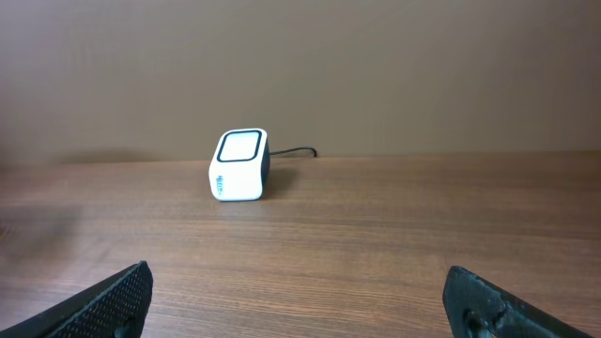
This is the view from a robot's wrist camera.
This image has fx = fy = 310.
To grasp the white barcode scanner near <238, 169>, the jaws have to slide left.
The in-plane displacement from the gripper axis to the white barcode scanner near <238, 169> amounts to 10 cm left and 14 cm down.
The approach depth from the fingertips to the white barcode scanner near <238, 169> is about 38 cm.
